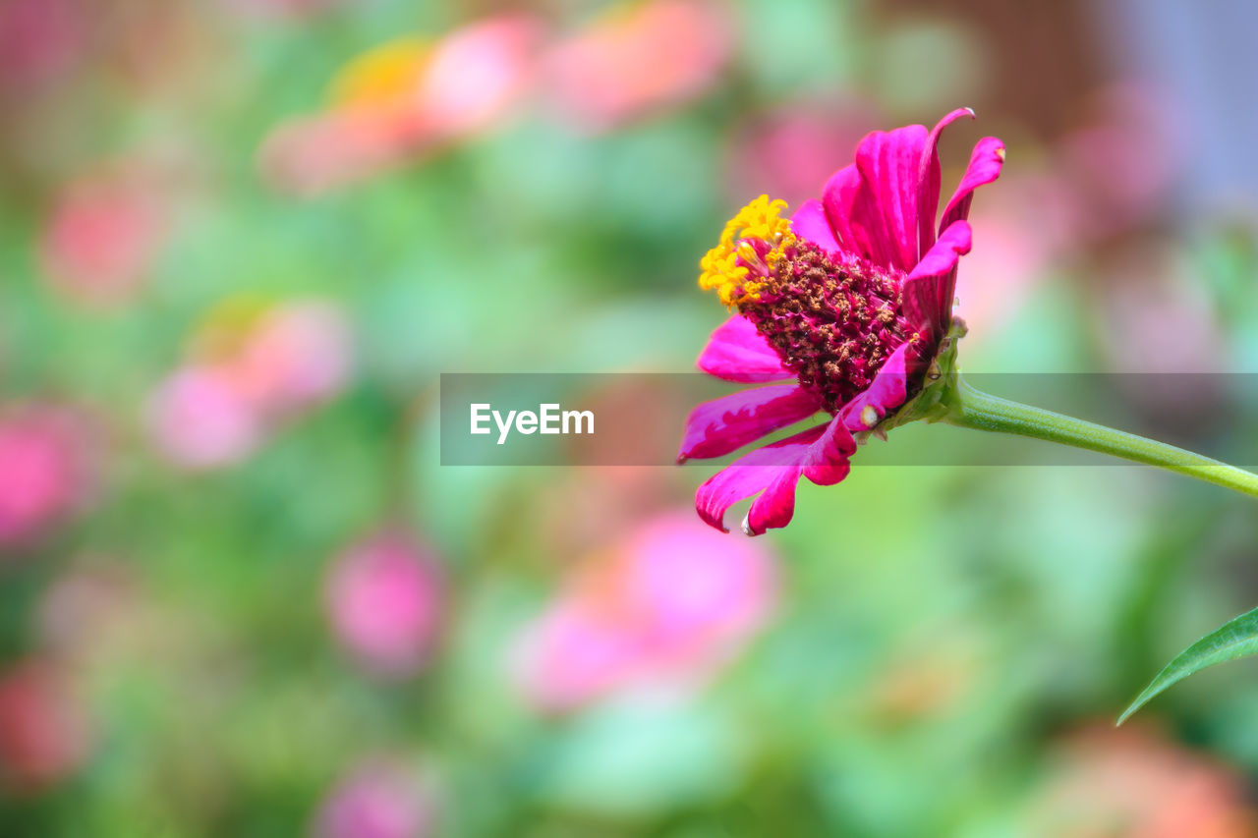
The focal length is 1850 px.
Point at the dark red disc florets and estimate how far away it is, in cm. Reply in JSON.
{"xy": [829, 319], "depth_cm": 19.6}
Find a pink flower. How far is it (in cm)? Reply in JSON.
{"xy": [829, 317], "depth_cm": 19.6}
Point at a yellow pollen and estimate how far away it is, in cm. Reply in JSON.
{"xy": [742, 247], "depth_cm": 19.9}
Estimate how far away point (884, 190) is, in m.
0.19
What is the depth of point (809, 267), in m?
0.20
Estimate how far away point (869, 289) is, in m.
0.20
